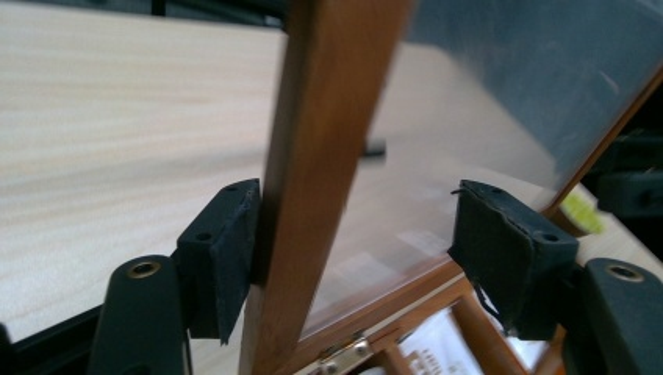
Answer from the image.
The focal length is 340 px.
In the real scene, the surface at (366, 346) and the surface at (122, 103) are separated by 22.4 centimeters, point to point.
The depth of the surface at (154, 96) is 25.2 centimeters.
The distance from the camera to the surface at (469, 294) is 18.9 centimeters.
The camera's distance to the surface at (61, 114) comes out to 21.1 centimeters.
